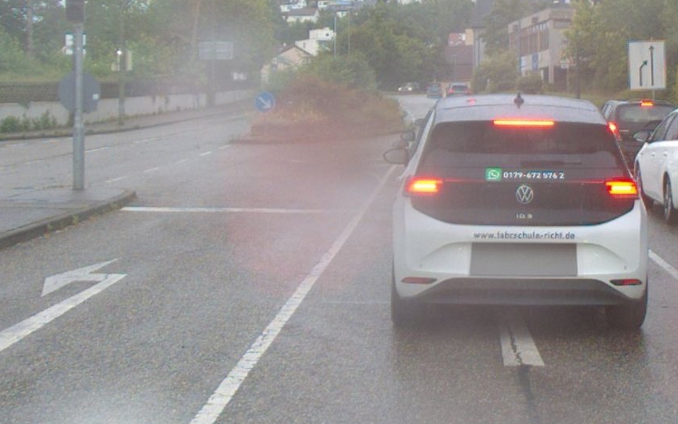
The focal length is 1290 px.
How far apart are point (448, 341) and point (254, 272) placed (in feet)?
12.5

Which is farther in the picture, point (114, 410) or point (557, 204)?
point (557, 204)

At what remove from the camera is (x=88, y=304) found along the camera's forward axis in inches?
396

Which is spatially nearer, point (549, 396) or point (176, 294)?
point (549, 396)

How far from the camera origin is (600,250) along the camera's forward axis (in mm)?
8228

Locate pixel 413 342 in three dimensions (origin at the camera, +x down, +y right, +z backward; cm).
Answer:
(80, 48, -838)

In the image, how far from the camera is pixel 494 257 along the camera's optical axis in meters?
8.26

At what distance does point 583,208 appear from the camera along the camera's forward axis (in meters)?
8.26

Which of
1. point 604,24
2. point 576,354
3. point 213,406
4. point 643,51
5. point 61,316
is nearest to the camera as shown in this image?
point 213,406

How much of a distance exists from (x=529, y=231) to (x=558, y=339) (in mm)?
699

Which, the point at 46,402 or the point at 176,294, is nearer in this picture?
the point at 46,402

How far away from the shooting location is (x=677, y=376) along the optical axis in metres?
8.03

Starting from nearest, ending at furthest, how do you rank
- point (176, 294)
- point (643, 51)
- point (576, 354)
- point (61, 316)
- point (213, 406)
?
1. point (213, 406)
2. point (576, 354)
3. point (61, 316)
4. point (176, 294)
5. point (643, 51)

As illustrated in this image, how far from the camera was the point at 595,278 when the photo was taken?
824 centimetres

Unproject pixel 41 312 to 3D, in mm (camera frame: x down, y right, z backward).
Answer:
(670, -2096, -9546)

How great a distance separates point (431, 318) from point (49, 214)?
8314 millimetres

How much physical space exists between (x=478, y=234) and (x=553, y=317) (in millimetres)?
841

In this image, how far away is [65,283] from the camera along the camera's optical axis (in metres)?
11.1

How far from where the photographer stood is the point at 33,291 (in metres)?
10.6

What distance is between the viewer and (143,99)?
6573 centimetres

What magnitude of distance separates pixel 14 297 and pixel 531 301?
4.35 meters

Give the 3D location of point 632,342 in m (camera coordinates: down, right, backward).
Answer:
(0.80, 1.88, -8.21)

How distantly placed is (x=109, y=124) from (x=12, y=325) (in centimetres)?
4888
